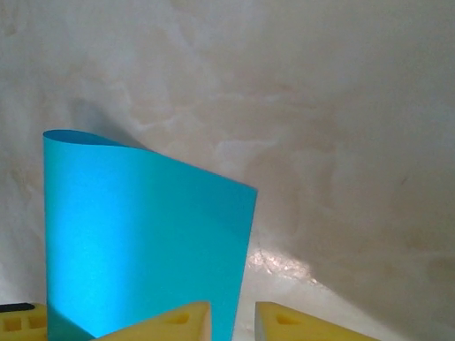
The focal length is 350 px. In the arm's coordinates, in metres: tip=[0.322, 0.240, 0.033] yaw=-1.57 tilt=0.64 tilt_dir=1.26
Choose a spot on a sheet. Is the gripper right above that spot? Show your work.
Sheet: at (143, 229)
Where the gripper would land: (273, 282)
Offset right in the picture ≈ -0.056 m
Offset up in the picture ≈ 0.006 m
Picture right, in the arm's axes = (cos(yaw), sin(yaw)) = (cos(-1.57), sin(-1.57)) = (0.001, -1.000)
Picture up, in the arm's axes = (-sin(yaw), cos(yaw)) = (1.000, 0.001)
Move = offset right × picture right + offset up × picture up = -0.056 × (0.001, -1.000) + 0.006 × (1.000, 0.001) = (0.006, 0.056) m
Goal = tip + move = (0.322, 0.240) + (0.006, 0.056) = (0.328, 0.296) m
Distance to move = √(0.006² + 0.056²) = 0.056 m
Lined up (within 0.02 m)? 0.056 ≥ 0.02, so no
